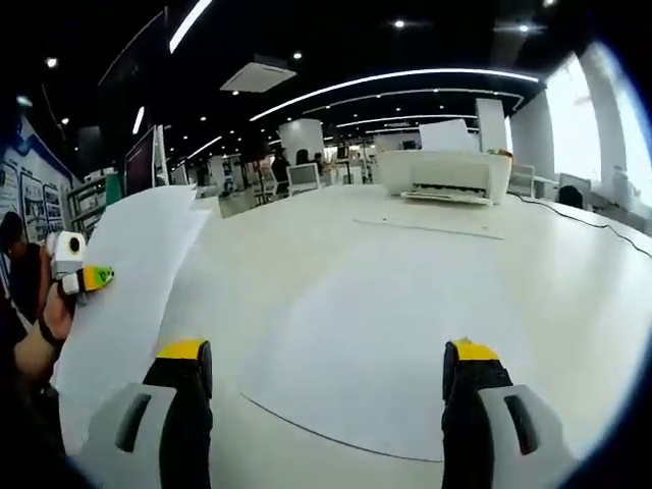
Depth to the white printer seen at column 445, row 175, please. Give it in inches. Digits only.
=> 21.7
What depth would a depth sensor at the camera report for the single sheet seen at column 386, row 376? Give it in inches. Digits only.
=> 4.5
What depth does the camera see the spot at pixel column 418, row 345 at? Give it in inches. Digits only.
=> 5.2
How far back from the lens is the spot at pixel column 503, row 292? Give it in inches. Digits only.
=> 6.2
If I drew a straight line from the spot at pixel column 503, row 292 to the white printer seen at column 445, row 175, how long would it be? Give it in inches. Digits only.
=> 19.9
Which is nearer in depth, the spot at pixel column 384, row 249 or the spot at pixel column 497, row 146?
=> spot at pixel column 384, row 249
